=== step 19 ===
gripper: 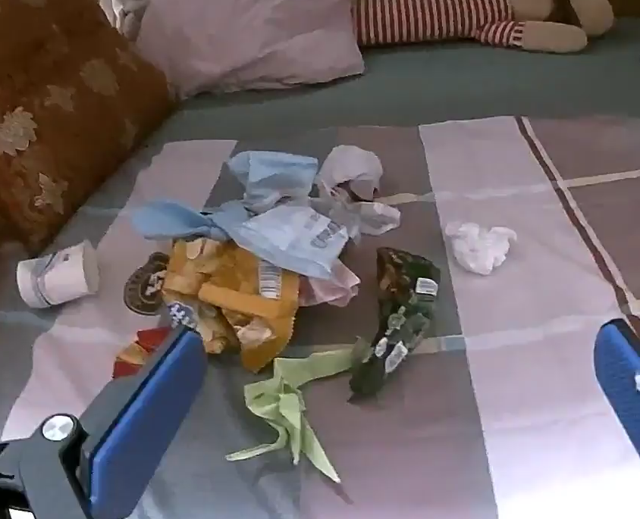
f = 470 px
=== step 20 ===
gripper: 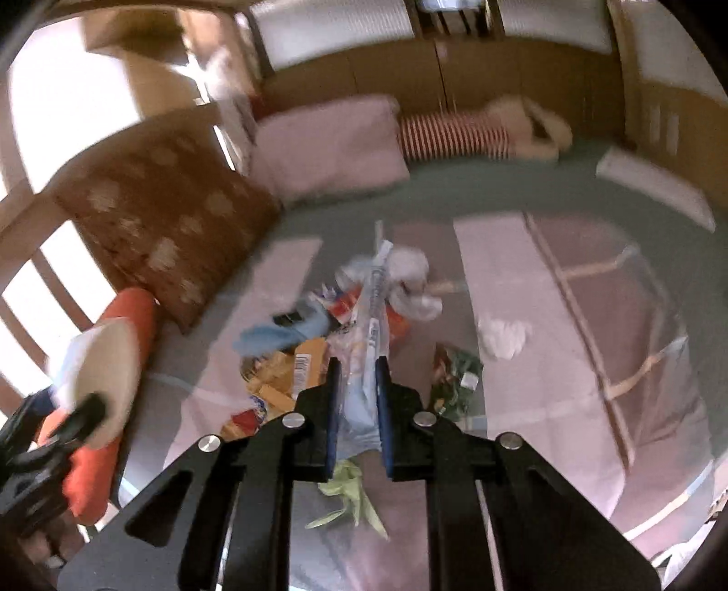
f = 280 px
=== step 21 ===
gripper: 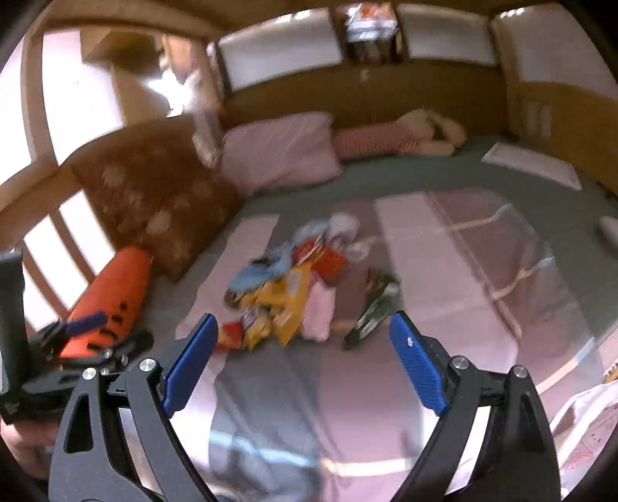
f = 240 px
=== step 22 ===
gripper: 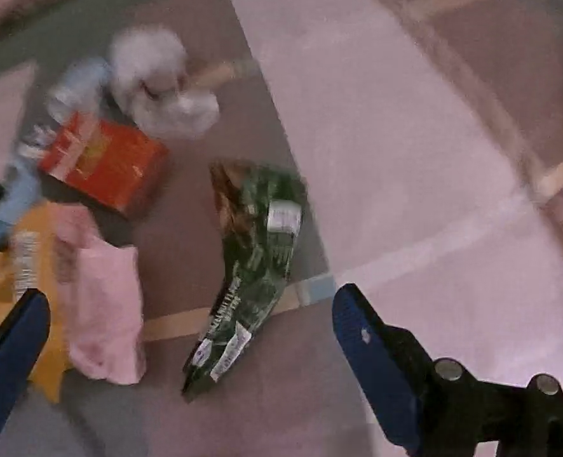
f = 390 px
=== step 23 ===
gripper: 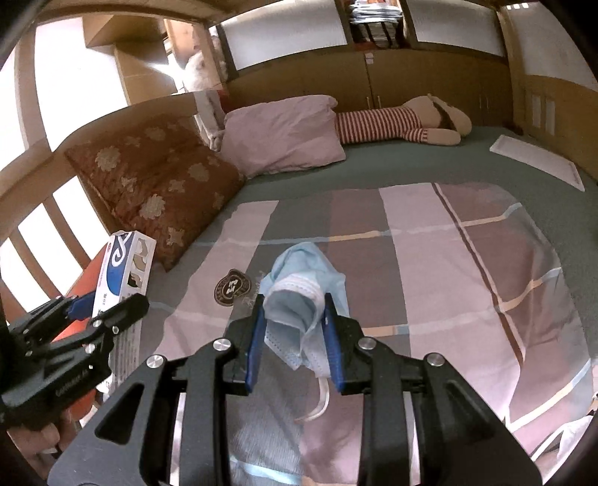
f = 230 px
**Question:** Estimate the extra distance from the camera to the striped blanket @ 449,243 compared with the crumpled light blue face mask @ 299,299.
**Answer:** Approximately 23.5 cm.

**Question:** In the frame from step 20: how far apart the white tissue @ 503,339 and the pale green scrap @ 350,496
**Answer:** That's roughly 22.7 cm.

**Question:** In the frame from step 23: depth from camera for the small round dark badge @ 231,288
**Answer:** Depth: 40.3 cm.

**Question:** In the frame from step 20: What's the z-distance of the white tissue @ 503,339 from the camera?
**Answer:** I'd say 28.6 cm.

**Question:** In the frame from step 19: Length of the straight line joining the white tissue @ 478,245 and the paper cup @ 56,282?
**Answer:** Estimated: 41.5 cm.

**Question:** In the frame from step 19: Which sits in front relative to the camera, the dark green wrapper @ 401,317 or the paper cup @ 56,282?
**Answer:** It's the dark green wrapper.

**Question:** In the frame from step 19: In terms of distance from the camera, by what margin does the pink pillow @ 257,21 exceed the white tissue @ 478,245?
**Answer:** 45.4 cm.

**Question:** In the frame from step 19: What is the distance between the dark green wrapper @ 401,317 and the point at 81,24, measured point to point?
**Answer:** I get 71.2 cm.

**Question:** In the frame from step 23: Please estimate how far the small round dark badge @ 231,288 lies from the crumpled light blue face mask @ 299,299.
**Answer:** About 31.3 cm, straight-line.

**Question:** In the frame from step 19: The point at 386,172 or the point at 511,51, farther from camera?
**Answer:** The point at 511,51 is the more distant one.

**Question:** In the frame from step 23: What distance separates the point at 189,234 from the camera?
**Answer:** Somewhere near 54.6 cm.

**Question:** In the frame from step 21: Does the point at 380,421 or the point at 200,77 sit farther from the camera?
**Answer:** The point at 200,77, I'd say.

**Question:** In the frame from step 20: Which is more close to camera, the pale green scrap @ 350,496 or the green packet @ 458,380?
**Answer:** Closer: the pale green scrap

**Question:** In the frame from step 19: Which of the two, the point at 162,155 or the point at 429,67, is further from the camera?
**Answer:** Looks like the point at 429,67.

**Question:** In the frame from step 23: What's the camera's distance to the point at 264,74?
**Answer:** The point at 264,74 sits about 107.8 cm away.

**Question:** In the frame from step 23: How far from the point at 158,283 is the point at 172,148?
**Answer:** 40.2 cm

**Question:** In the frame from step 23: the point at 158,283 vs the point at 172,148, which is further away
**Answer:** The point at 172,148 is further away.

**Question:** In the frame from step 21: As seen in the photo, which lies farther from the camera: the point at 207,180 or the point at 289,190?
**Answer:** The point at 289,190 is deeper.

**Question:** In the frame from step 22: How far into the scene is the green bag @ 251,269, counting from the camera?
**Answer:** Around 19.6 cm.

